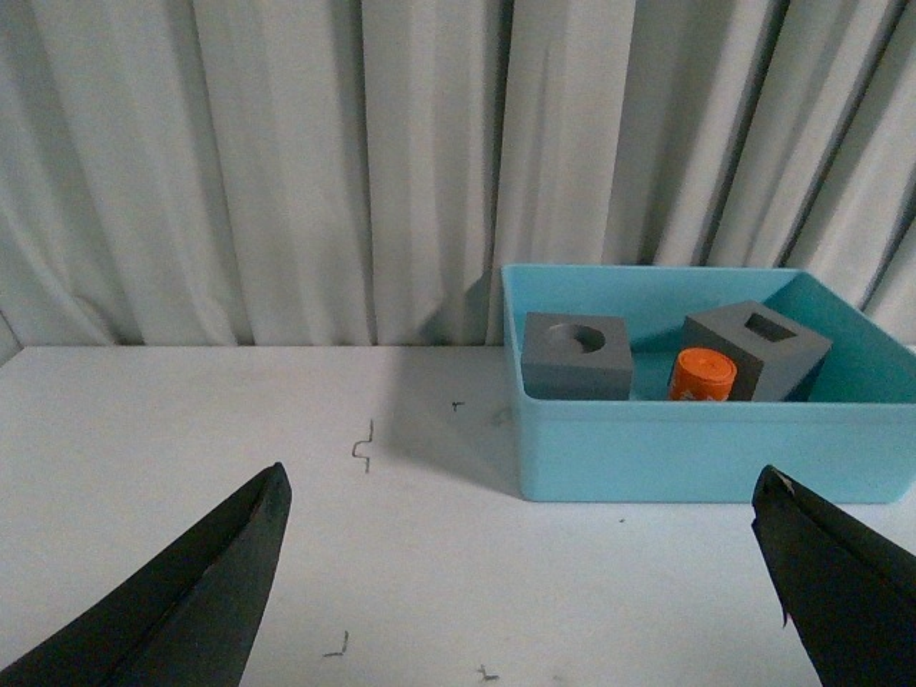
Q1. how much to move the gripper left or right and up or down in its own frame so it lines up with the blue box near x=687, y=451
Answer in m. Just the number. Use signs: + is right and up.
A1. [0.16, -0.20]

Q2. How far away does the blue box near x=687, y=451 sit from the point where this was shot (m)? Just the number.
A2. 0.41

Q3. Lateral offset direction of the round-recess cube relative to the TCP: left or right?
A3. right

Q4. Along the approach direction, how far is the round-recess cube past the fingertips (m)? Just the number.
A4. 0.31

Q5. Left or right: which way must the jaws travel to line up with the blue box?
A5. right

